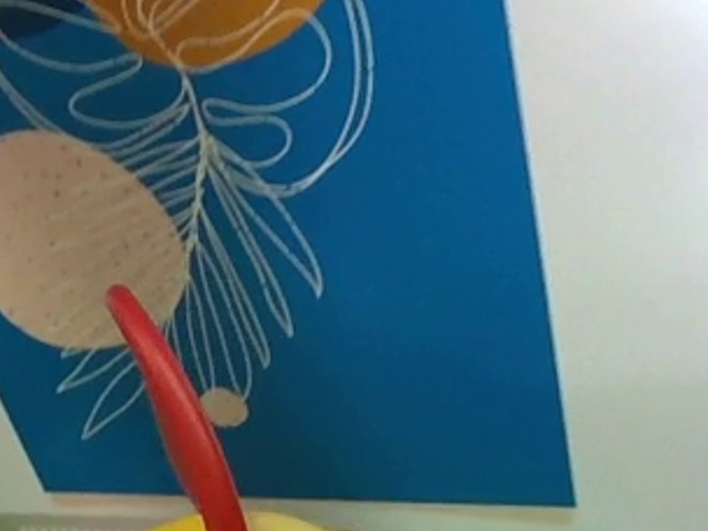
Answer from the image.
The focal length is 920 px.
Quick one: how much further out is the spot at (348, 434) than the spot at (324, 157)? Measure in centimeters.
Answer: 11.0 centimetres.
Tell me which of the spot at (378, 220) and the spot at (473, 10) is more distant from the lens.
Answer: The spot at (378, 220).
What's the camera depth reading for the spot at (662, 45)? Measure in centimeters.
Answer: 45.4 centimetres.
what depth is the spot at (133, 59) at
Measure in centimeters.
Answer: 51.0 centimetres.
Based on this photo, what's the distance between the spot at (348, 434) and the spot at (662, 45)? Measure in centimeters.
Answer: 32.0 centimetres.
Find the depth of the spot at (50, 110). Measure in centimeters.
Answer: 53.9 centimetres.
